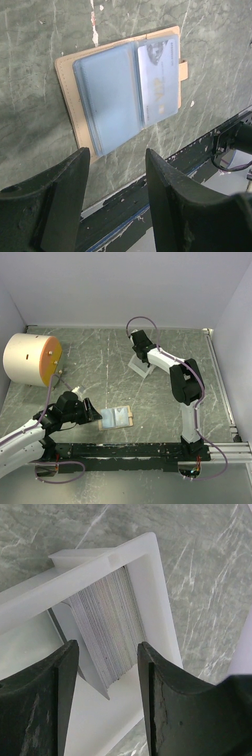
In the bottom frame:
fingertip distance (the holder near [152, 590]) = 0.04 m
